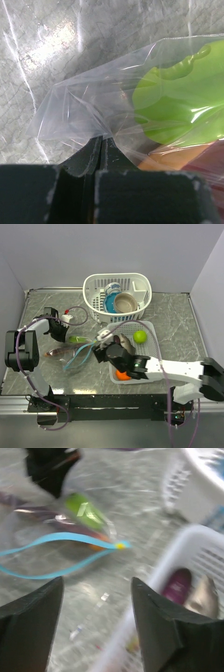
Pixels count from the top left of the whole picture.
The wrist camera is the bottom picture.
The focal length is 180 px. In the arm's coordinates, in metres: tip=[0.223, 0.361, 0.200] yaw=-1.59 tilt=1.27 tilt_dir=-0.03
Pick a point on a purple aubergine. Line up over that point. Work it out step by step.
Purple aubergine: pixel (179, 585)
Where the gripper would land: (97, 611)
Offset right in the picture ≈ 0.136 m
Offset up in the picture ≈ 0.036 m
Picture right, in the arm's axes = (cos(yaw), sin(yaw)) = (cos(-1.59), sin(-1.59)) = (-0.019, -1.000)
Picture up, in the arm's axes = (-sin(yaw), cos(yaw)) = (1.000, -0.019)
Move = offset right × picture right + offset up × picture up = 0.136 × (-0.019, -1.000) + 0.036 × (1.000, -0.019) = (0.033, -0.137) m
New position = tip + move = (0.223, 0.361) + (0.033, -0.137) = (0.256, 0.224) m
Distance to move = √(0.033² + (-0.137)²) = 0.141 m
Lined up to begin with (within 0.02 m)? 0.141 ≥ 0.02, so no
